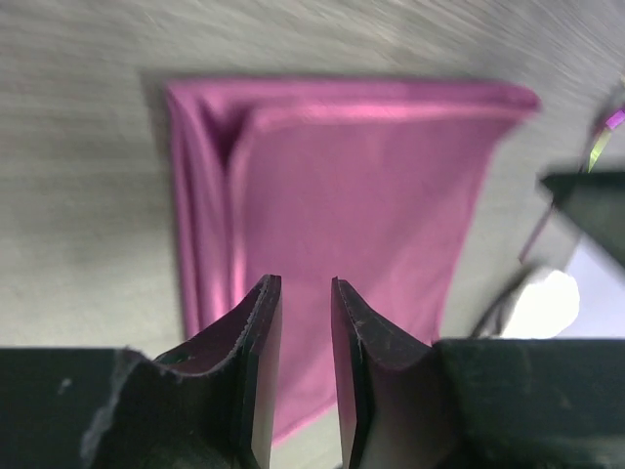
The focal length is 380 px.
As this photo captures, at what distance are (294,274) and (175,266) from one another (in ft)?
0.229

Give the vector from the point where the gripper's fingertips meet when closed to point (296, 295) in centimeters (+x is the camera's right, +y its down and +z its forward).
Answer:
(-0.7, 1.6, 7.2)

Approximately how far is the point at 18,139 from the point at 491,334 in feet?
1.603

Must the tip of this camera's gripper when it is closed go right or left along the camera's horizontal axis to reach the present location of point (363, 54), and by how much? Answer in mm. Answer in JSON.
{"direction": "right", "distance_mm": 26}

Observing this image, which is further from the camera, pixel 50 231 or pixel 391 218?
pixel 391 218

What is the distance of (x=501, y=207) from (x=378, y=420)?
1.140 feet

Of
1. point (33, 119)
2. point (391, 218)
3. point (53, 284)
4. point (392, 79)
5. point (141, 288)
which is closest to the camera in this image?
point (33, 119)

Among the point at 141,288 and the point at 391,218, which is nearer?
the point at 141,288

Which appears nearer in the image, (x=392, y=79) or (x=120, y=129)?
(x=120, y=129)

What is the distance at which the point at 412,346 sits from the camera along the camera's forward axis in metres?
0.079

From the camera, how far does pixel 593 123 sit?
0.410m

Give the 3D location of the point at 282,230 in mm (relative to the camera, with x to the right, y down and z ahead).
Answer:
(-15, -3, 192)

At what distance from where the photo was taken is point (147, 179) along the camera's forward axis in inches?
5.46

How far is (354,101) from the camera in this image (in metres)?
0.172

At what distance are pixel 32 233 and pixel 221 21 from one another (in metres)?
0.094

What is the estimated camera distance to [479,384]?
3.2cm

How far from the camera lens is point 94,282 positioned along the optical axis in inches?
5.64

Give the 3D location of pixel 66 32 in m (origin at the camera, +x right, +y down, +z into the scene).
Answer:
(-0.069, -0.057, 0.106)

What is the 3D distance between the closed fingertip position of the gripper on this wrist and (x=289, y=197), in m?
0.052

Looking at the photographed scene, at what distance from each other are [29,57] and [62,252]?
62 mm

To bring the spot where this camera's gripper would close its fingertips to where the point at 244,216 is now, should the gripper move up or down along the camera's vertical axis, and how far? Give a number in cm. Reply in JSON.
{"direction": "up", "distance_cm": 2.7}

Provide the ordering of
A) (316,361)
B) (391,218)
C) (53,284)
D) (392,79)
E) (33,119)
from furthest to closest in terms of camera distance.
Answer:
(316,361) → (391,218) → (392,79) → (53,284) → (33,119)

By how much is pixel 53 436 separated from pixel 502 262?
0.459 metres

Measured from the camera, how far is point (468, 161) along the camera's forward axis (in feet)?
0.908

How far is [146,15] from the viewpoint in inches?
4.55

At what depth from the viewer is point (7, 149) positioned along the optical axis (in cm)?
10.9

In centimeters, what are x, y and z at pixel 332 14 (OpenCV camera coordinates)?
(0.8, -9.1, 15.5)
